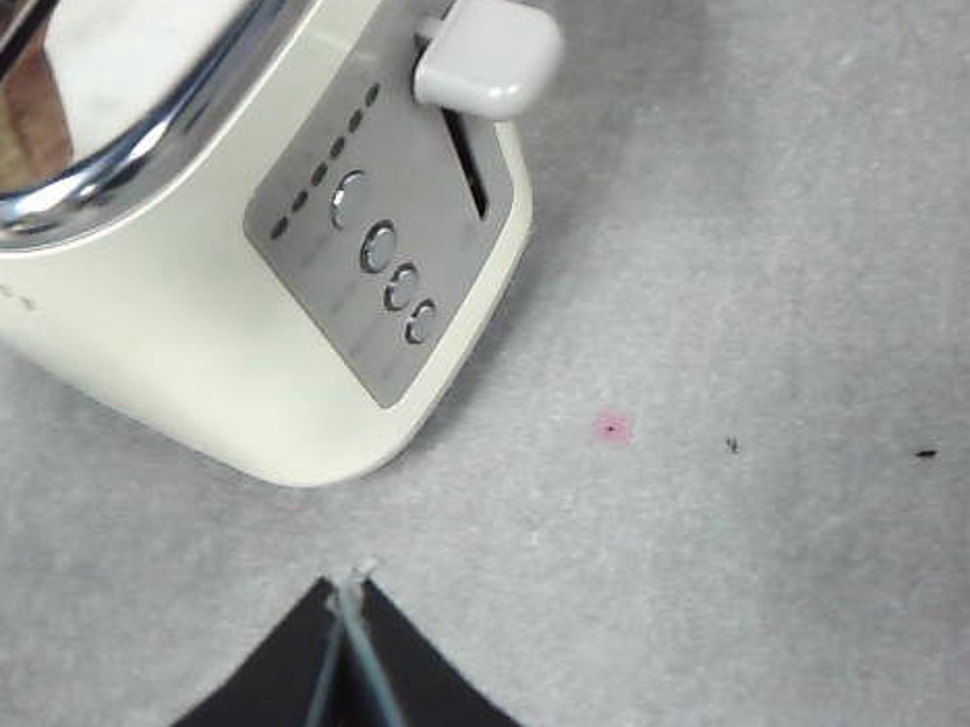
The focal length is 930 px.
If the toaster located at (204, 158) were exchanged with the button located at (378, 247), would the toaster located at (204, 158) have to travel leftward in the camera's view? No
If a flashlight at the button located at (378, 247) were aimed straight at the toaster located at (204, 158), which way across the photo would its beam point, left or right? Left
